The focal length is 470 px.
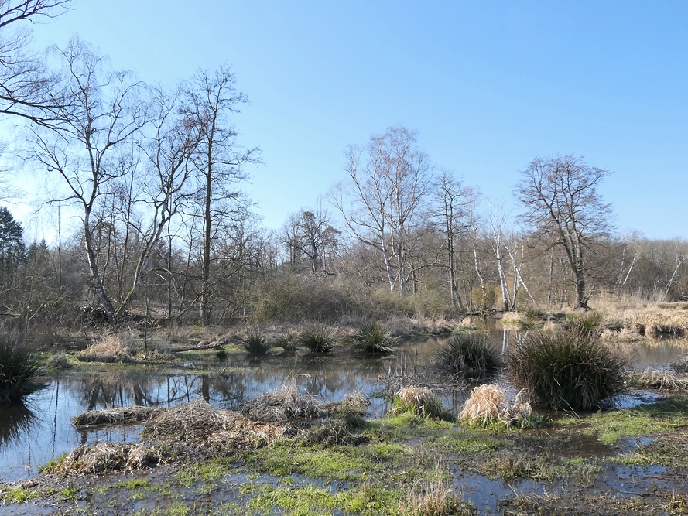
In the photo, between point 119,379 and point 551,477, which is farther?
point 119,379

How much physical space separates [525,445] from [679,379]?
5.59 m

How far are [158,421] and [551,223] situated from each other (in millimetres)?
31997

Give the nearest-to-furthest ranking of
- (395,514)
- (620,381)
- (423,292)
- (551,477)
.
(395,514), (551,477), (620,381), (423,292)

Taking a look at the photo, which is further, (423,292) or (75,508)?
(423,292)

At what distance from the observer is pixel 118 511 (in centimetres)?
427

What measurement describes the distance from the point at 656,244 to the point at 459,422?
61392 mm

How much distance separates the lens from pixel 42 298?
16662mm

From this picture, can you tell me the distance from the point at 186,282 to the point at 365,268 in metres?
15.5

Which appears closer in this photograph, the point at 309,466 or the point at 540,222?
the point at 309,466

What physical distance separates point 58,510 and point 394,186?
30.2 metres

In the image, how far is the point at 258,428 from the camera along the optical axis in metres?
6.99

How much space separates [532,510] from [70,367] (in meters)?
12.1

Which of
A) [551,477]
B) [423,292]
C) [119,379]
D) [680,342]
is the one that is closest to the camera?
[551,477]

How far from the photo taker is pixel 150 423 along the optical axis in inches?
283

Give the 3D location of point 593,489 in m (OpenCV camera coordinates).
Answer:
(2.46, 2.28, 4.69)

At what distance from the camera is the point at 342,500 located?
445cm

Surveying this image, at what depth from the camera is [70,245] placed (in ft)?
120

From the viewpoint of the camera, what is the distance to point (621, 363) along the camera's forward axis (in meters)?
8.48

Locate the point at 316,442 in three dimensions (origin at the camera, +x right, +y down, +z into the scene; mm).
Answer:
(-370, 2505, 6363)

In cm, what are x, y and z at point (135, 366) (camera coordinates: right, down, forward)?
(-584, 303, 1301)

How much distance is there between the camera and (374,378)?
12006mm

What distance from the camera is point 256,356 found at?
16071 millimetres
